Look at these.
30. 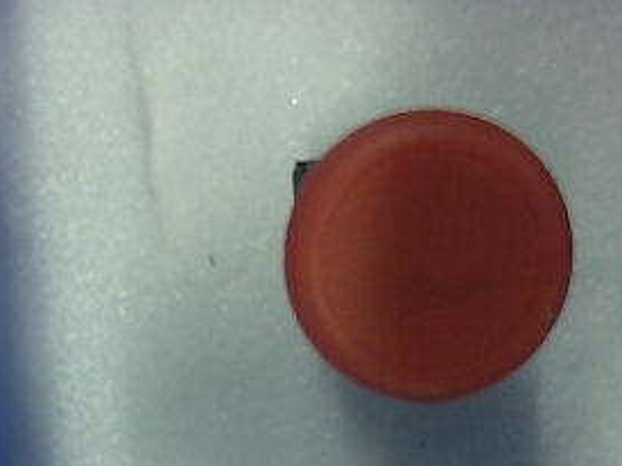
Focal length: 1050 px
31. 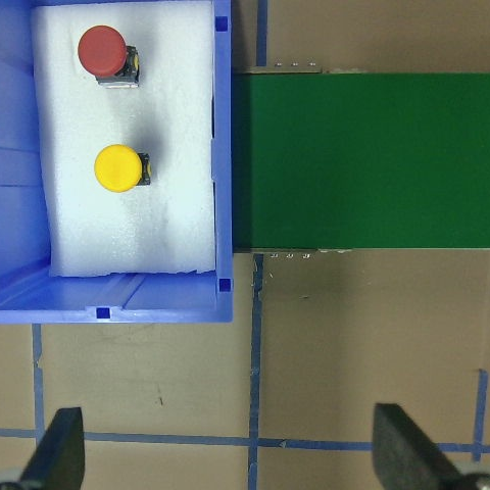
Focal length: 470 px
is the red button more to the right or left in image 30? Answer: right
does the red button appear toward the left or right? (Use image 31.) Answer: left
